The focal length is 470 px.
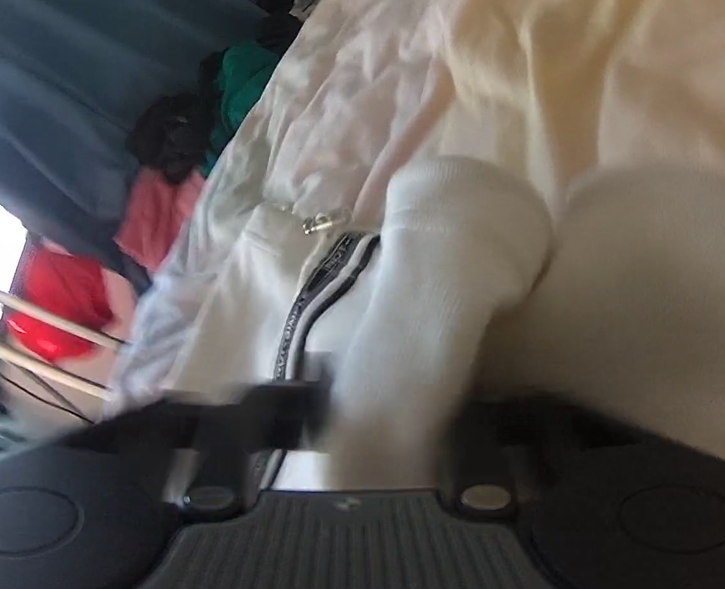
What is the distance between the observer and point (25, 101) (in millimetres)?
1083

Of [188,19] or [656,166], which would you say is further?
[188,19]

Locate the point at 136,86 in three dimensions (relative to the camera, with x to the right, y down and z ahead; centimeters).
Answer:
(-70.2, -63.3, 124.2)

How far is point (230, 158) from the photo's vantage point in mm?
457

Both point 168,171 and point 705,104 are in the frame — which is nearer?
point 705,104

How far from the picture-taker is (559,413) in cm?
8.1

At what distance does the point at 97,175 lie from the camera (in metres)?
1.255

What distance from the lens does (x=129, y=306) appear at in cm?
124.5

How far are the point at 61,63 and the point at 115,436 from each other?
1.532 metres

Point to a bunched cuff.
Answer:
[437,301]

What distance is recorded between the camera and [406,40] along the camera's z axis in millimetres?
300

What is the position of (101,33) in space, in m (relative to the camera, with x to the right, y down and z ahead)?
(-0.809, -0.787, 1.131)

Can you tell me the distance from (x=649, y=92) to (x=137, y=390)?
0.450m

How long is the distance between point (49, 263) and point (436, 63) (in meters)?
1.110

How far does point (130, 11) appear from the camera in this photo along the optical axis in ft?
3.767

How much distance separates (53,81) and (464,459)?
1.562 metres

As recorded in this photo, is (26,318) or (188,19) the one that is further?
(188,19)

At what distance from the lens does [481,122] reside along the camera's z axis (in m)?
0.212
